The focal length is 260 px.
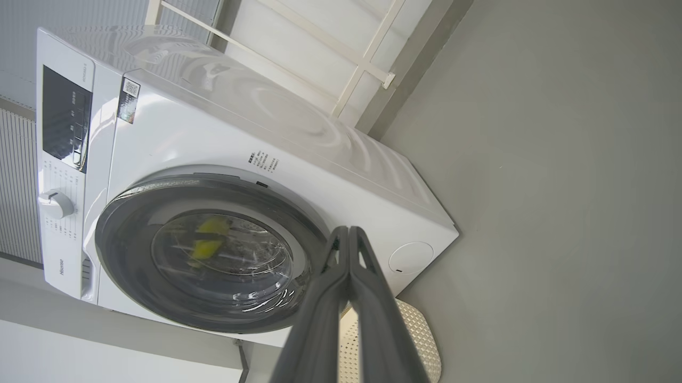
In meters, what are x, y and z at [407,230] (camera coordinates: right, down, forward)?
(0.141, 0.085, 0.543)

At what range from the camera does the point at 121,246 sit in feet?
1.551

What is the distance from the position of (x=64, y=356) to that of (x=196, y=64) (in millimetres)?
1713

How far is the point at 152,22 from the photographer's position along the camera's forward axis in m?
0.871

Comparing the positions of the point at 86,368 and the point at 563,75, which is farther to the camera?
the point at 86,368

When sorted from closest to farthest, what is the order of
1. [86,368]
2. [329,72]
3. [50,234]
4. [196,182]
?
[196,182]
[50,234]
[329,72]
[86,368]

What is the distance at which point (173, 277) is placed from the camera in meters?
0.576

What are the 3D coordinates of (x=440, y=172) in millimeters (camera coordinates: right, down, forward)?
(290, -51, 750)

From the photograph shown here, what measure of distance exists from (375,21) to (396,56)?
17.5 centimetres

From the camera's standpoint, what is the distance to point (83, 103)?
0.370m

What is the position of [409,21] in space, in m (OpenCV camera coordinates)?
(0.293, -0.706, 1.086)

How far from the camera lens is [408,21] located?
1.083 meters

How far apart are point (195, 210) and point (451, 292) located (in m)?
0.532

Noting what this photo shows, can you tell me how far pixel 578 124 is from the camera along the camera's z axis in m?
0.454

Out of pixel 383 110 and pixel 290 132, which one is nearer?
pixel 290 132

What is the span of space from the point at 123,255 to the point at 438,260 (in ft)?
2.169

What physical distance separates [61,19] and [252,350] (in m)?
1.804

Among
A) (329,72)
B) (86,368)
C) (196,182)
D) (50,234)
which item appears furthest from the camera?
(86,368)

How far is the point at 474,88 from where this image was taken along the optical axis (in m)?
0.772

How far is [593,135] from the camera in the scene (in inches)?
16.71

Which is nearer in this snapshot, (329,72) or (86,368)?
(329,72)

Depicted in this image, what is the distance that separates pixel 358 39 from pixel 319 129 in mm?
682

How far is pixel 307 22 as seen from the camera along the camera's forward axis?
3.120 ft
